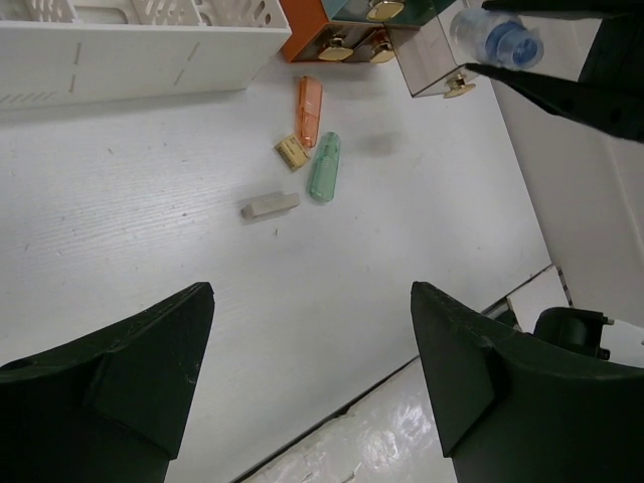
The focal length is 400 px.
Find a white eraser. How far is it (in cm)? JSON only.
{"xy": [272, 203], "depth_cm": 36.6}
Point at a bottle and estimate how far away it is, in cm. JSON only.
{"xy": [495, 37], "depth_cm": 24.0}
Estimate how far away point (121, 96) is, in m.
0.312
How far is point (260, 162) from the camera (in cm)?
38.8
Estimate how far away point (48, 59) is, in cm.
24.0
